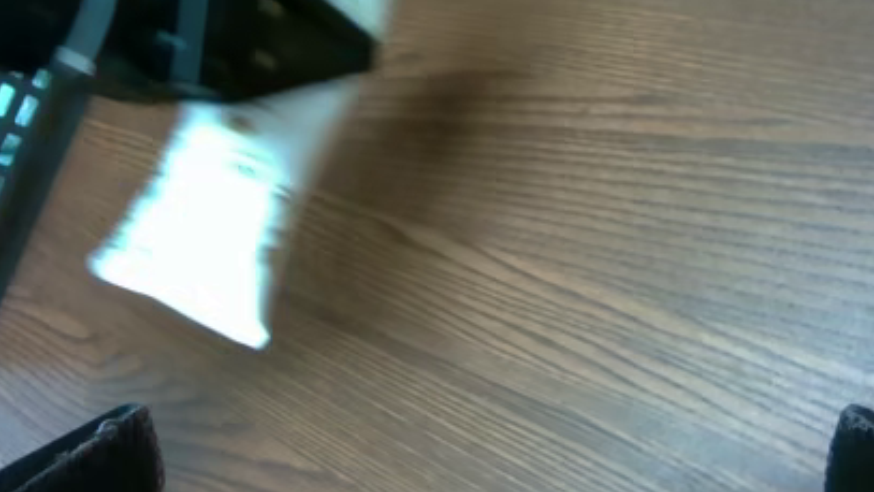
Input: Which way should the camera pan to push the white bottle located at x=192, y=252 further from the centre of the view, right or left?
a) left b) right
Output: b
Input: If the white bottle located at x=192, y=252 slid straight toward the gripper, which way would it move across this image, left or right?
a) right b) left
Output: a
